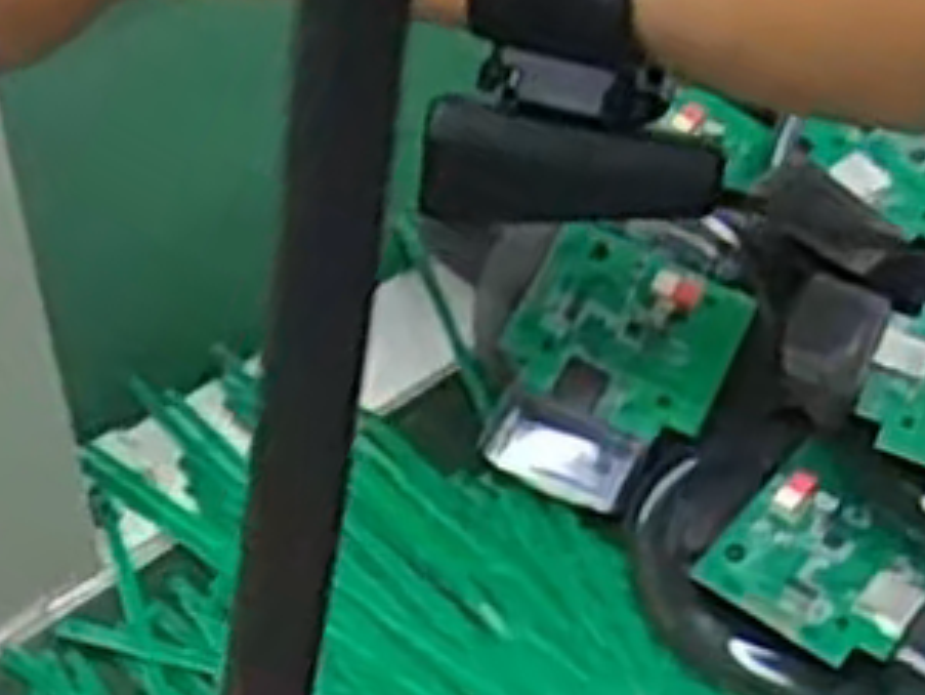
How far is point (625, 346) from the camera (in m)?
0.526
